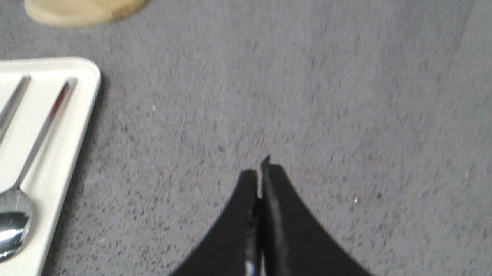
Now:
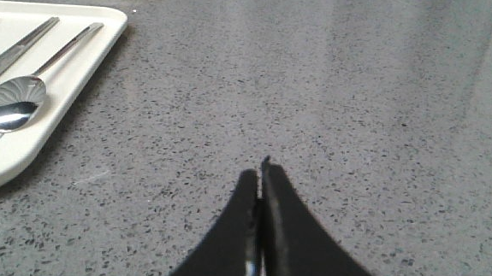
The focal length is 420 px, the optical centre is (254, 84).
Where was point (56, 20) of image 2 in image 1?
[28, 79]
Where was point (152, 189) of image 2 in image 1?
out of view
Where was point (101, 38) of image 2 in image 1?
[77, 105]
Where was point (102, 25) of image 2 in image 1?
[76, 82]
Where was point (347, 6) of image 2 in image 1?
[325, 6]
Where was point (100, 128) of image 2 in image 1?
[89, 241]
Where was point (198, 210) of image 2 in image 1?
out of view
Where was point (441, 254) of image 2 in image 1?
out of view
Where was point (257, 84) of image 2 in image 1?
[237, 151]
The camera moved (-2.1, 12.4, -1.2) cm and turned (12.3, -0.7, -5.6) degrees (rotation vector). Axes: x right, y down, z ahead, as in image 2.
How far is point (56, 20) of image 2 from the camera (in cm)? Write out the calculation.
Match in image 1: (28, 79)
Lens distortion: small
Without the rotation = (28, 79) rotated by (-12.3, 0.7, 5.6) degrees = (28, 148)
Disparity in y = 148 - 20 = 128 px
Pixels from centre = 148 - 84 = 64 px
Depth = (focal length × move down - pixels from centre × move ahead) / disparity = (420 × 12.4 - 64 × (-1.2)) / 128 = (5208 - (-76.8)) / 128 = 5284.8 / 128 = 41.3 cm
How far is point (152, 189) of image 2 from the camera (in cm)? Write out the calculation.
Match in image 1: out of view, so can't triangulate
Depth ≈ 22.2 cm
